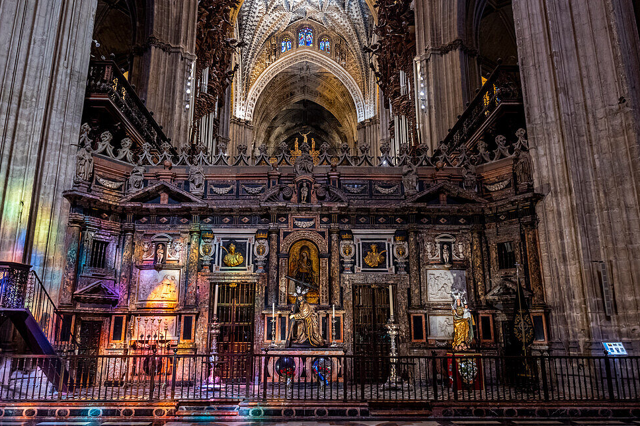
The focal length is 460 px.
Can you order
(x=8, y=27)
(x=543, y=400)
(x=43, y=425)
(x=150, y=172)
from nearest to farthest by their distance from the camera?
(x=43, y=425) → (x=543, y=400) → (x=8, y=27) → (x=150, y=172)

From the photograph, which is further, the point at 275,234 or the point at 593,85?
the point at 275,234

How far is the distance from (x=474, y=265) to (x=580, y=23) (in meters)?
6.89

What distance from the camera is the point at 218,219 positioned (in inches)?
547

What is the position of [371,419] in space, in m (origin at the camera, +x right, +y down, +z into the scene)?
(0.84, 3.38, 7.60)

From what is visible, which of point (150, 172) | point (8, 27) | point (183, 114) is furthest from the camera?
point (183, 114)

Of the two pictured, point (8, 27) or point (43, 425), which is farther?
point (8, 27)

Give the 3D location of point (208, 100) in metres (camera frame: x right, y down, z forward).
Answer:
(-6.44, -6.49, 26.28)

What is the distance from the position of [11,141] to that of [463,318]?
38.5 ft

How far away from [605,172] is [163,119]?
1657 cm

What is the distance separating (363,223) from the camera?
45.9 ft

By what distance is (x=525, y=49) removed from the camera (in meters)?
12.6

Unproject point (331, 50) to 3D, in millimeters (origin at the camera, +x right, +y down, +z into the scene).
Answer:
(1160, -16594, 46706)

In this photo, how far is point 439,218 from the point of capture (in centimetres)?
1385

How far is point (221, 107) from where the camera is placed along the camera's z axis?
34.8 m

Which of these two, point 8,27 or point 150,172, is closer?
point 8,27

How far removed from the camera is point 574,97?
11.5 meters

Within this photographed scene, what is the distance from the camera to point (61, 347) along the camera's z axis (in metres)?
10.8

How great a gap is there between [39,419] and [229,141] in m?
33.2

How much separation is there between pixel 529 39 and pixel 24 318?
14.0m

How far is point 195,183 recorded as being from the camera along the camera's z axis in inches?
557

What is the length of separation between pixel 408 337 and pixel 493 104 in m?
8.30

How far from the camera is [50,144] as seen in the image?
11475 millimetres
